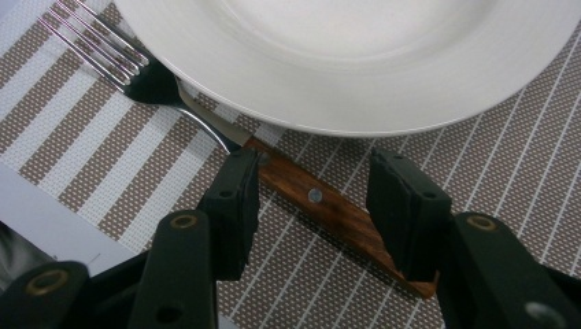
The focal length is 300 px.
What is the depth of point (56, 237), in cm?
12.8
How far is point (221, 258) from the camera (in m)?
0.074
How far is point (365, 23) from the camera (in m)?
0.153
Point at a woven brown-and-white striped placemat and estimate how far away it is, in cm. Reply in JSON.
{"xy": [89, 150], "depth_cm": 13.6}
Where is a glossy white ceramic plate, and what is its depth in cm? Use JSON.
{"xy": [356, 62], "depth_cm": 13.9}
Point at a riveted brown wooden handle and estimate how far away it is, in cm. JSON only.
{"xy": [322, 199], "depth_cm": 12.8}
